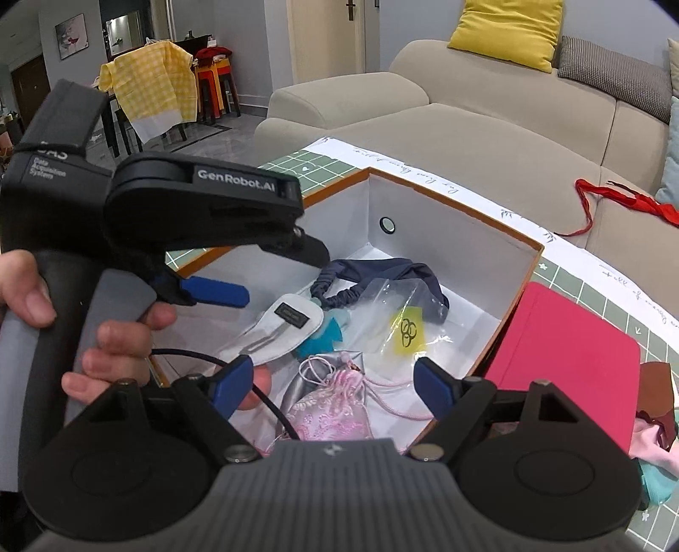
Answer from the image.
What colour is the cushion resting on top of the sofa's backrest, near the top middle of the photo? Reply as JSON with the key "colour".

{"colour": "yellow"}

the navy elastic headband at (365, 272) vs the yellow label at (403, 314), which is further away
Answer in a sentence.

The navy elastic headband lies farther out.

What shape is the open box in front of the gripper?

Rectangular

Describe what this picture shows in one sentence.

A hand-held gripper is held over an open box of small fabric items and bags on a table, with a sofa in the background.

